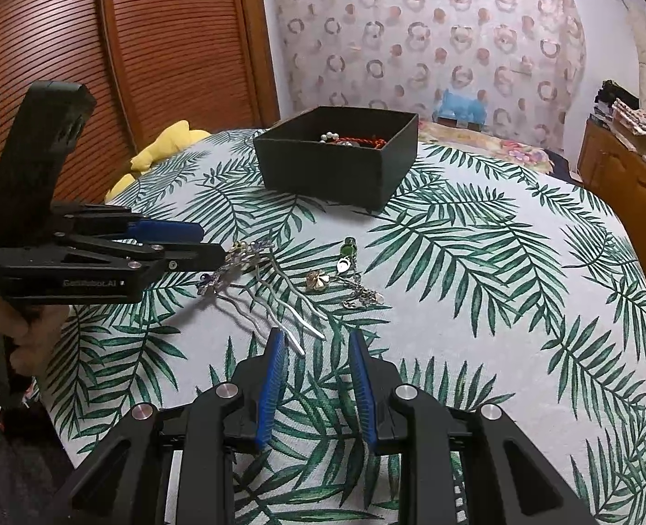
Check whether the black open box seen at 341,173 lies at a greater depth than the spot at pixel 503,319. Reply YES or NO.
YES.
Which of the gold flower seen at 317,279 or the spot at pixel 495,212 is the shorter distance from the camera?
The gold flower seen at 317,279.
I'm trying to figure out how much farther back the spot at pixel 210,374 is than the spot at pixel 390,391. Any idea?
~6.2 cm.
